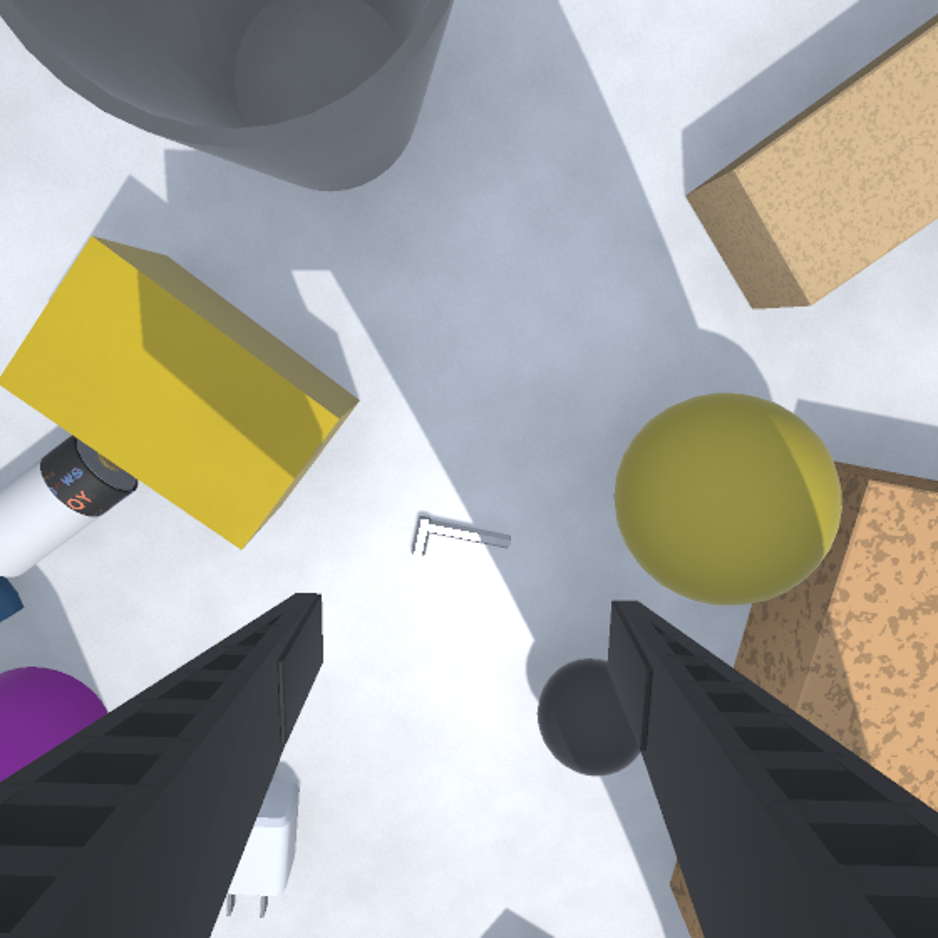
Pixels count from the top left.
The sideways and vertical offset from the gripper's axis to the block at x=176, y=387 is 8.0 cm to the left and 4.7 cm up.
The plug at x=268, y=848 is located 16.2 cm from the end effector's fingertips.
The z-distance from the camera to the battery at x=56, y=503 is 21.2 cm.
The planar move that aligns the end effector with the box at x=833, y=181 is 10.3 cm to the right and 10.3 cm up.
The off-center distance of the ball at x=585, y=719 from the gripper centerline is 3.9 cm to the right.
